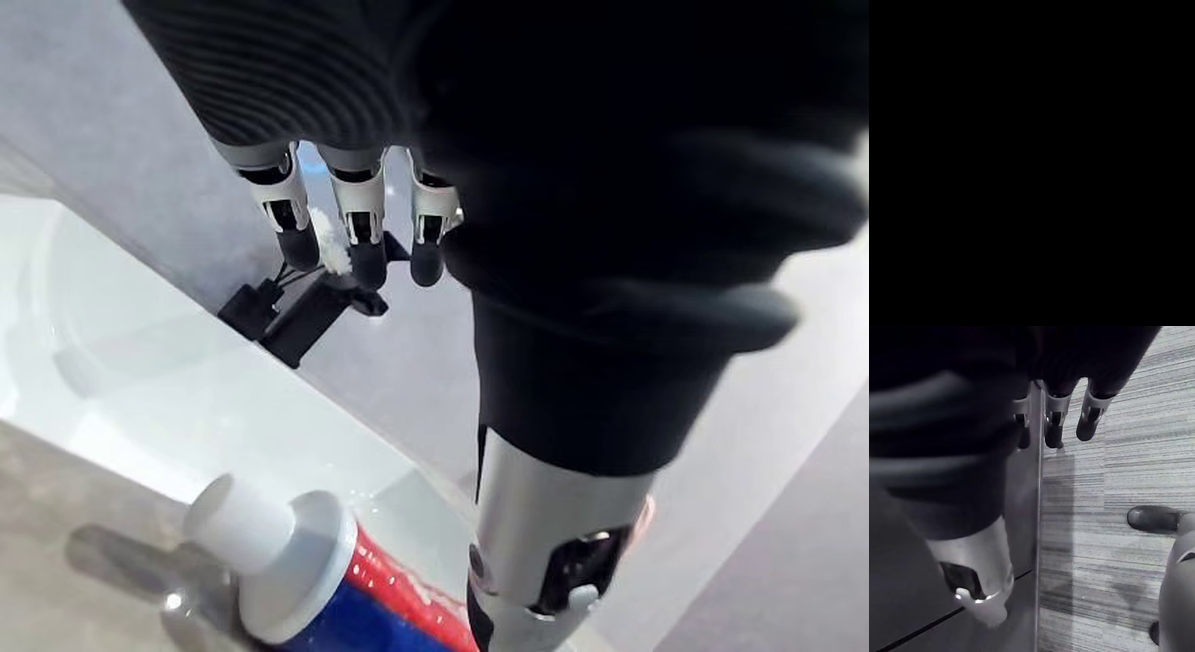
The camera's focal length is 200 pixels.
**The grey wood-grain floor @ column 1169, row 407 is how far from the camera in mm?**
About 528mm.

**Pick the farther one: the spot at column 1157, row 437 or the spot at column 969, row 583.**
The spot at column 1157, row 437.

**does the camera sit more than 900mm from the spot at column 1068, row 545**
No.

**Estimate the distance between the camera and the spot at column 1048, row 506. [mm]**
About 649mm.

